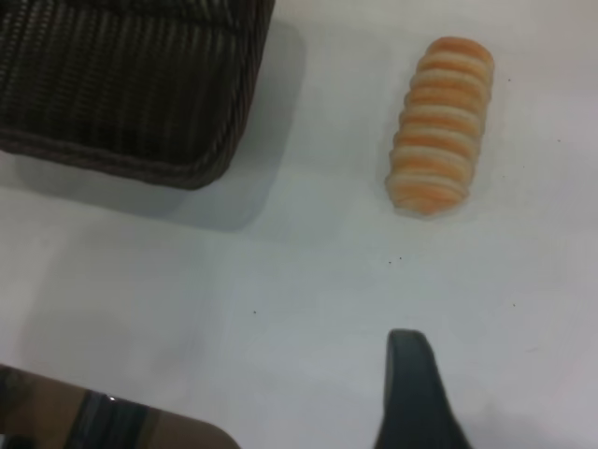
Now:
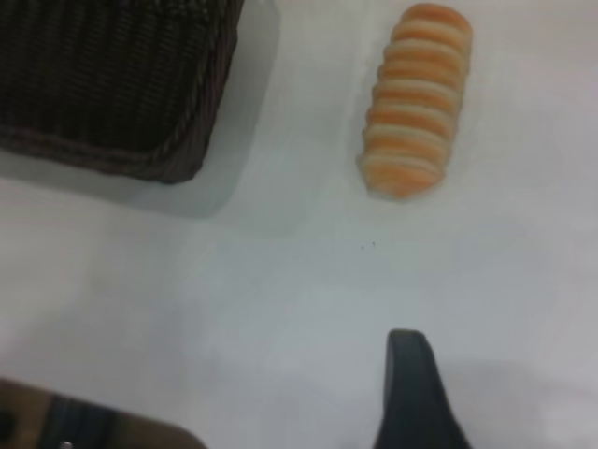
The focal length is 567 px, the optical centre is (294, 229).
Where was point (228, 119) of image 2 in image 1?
[262, 138]
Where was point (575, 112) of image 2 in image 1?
[592, 141]
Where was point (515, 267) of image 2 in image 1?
[533, 285]
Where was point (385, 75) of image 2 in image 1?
[412, 102]
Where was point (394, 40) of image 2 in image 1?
[420, 70]
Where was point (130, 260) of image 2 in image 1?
[165, 267]
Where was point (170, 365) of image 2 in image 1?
[199, 367]
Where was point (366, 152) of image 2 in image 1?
[393, 173]
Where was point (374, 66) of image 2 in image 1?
[401, 94]
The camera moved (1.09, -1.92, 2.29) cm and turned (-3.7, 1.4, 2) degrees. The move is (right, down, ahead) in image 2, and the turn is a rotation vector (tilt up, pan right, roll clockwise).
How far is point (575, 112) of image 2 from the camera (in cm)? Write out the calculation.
Match in image 1: (592, 141)
Lens distortion: small
Corrected for the turn = (592, 141) rotated by (3.7, -1.4, -2) degrees = (574, 94)
Parallax in y = 94 - 112 = -18 px
Pixels from centre = 94 - 229 = -135 px
Depth = (focal length * move down - pixels from centre * move ahead) / parallax = (567 * (-1.92) - (-135) * 2.29) / (-18) = (-1088.64 - (-309.15)) / (-18) = -779.49 / (-18) = 43.3 cm
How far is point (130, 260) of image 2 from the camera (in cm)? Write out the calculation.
Match in image 1: (165, 267)
Lens distortion: small
Corrected for the turn = (165, 267) rotated by (3.7, -1.4, -2) degrees = (151, 235)
Parallax in y = 235 - 260 = -25 px
Pixels from centre = 235 - 229 = 6 px
Depth = (focal length * move down - pixels from centre * move ahead) / parallax = (567 * (-1.92) - 6 * 2.29) / (-25) = (-1088.64 - 13.74) / (-25) = -1102.38 / (-25) = 44.1 cm
